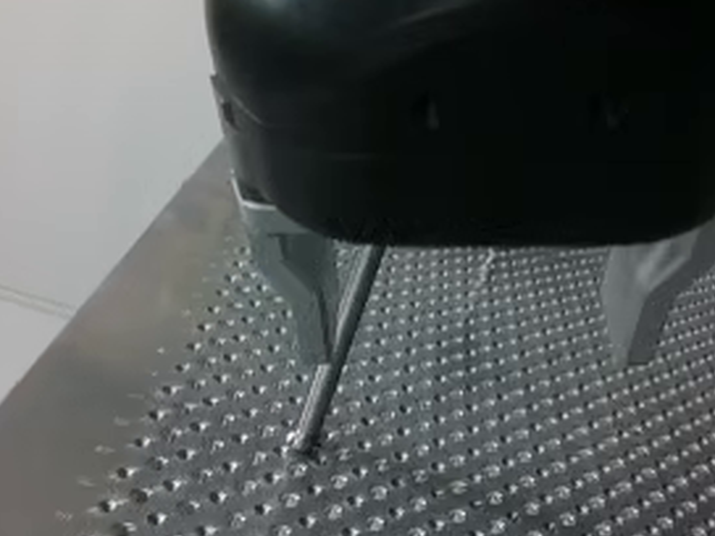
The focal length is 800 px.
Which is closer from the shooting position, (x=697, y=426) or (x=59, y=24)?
(x=697, y=426)

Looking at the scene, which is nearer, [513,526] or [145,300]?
[513,526]

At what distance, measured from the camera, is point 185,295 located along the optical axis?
47.5 centimetres

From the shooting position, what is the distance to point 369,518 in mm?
360

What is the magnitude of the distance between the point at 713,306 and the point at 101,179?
101.3cm

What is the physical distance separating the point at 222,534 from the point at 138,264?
0.684 ft

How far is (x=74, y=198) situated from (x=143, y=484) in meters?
1.13

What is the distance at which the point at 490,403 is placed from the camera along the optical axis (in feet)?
1.54

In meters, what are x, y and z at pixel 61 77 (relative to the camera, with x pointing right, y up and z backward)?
(-0.455, 0.293, -1.294)

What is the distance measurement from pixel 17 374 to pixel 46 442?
108.8cm

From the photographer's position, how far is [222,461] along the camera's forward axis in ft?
1.20

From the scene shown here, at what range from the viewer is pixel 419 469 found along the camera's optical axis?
399mm

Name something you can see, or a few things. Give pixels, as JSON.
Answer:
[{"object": "thin upright post", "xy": [327, 366]}]

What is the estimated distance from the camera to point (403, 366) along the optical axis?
1.561 ft

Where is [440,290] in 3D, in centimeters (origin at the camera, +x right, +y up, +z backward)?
(6.0, -1.6, -57.3)

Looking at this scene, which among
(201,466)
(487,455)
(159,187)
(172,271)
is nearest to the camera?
(201,466)

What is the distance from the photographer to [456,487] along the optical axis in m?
0.40

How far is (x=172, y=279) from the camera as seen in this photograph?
1.592 feet
